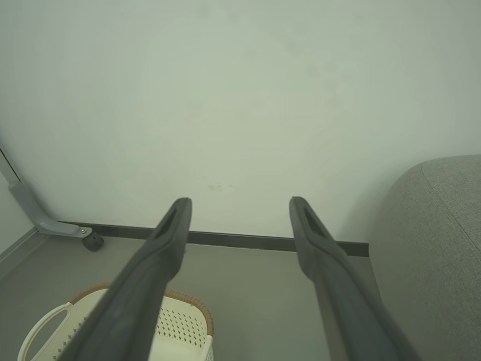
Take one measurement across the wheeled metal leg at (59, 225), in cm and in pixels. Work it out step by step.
True size ~ 29.2 cm
Endpoints: (12, 194), (96, 250)
Size in the image = sqrt((96 - 12)**2 + (250 - 194)**2) = 101 px
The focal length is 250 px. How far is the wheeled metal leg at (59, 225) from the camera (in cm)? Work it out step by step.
Depth = focal length * true size / size in the image = 250 * 29.2 / 101 = 72.3 cm
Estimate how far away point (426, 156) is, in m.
0.466
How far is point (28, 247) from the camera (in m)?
0.750
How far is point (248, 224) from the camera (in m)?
0.664
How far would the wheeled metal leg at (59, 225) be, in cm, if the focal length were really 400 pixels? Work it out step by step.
Depth = focal length * true size / size in the image = 400 * 29.2 / 101 = 115.6 cm
